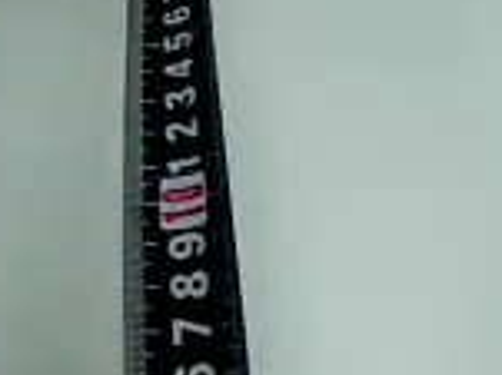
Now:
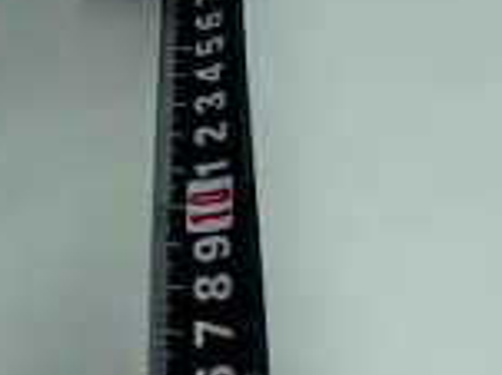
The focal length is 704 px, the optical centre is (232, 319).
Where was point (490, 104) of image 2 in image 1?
out of view
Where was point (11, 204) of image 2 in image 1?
out of view
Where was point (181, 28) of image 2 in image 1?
out of view
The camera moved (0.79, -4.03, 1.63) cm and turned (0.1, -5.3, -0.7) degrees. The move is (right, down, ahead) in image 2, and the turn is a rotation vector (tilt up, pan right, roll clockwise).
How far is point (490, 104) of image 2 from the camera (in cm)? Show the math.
Same point in image 1: out of view, so can't triangulate
Depth ≈ 17.3 cm
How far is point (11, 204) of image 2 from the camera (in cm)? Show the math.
Same point in image 1: out of view, so can't triangulate
Depth ≈ 17.2 cm
